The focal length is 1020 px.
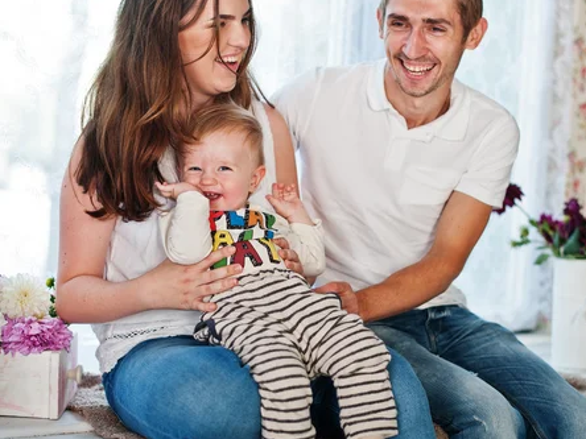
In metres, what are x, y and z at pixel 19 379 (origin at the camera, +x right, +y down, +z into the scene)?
(-0.55, 0.32, 2.03)

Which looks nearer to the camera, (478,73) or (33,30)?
(33,30)

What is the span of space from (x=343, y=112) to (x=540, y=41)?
1.67m

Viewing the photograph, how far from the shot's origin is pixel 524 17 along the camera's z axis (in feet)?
12.3

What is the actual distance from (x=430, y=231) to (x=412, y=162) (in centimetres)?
16

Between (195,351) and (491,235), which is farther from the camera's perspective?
(491,235)

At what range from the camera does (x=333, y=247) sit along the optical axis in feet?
7.47

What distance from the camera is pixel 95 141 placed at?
1.93m

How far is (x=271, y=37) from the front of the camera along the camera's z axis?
3.17 m

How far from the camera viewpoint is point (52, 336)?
204 centimetres

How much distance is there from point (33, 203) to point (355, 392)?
141cm

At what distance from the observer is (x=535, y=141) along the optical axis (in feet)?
12.3

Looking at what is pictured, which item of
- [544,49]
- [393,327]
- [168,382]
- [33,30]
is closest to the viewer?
[168,382]

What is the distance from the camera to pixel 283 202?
1.98m

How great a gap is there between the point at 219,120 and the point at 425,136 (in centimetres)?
57

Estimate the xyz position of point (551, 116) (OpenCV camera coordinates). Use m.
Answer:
(0.96, -0.38, 3.76)

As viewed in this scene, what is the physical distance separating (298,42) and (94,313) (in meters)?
1.59

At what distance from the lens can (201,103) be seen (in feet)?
6.68

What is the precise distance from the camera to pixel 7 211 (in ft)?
9.08

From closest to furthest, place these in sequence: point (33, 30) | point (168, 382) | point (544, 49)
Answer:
1. point (168, 382)
2. point (33, 30)
3. point (544, 49)

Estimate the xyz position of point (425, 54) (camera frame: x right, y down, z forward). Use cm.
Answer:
(28, -35, 218)

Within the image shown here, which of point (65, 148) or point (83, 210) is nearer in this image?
point (83, 210)

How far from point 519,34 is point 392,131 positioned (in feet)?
5.54
